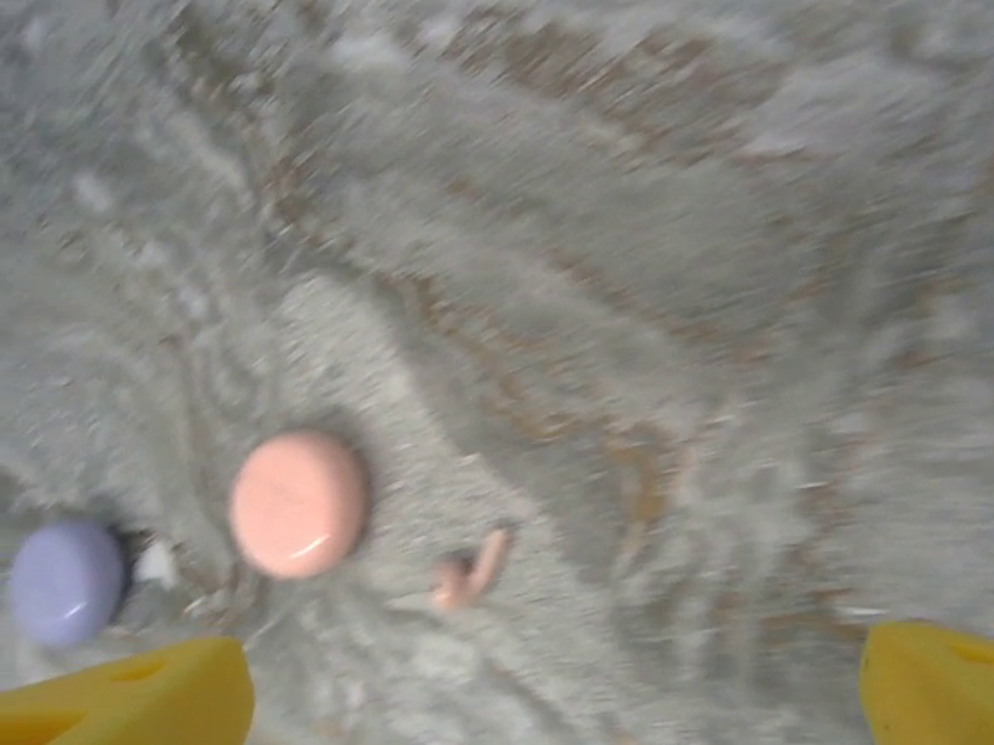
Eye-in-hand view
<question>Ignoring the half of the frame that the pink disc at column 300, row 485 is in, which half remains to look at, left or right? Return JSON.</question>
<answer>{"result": "right"}</answer>
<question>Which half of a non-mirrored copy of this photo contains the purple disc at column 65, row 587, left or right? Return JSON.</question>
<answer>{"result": "left"}</answer>
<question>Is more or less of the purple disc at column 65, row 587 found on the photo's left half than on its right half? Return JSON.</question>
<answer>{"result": "more"}</answer>
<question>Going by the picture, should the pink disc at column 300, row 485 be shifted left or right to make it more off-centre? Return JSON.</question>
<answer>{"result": "left"}</answer>
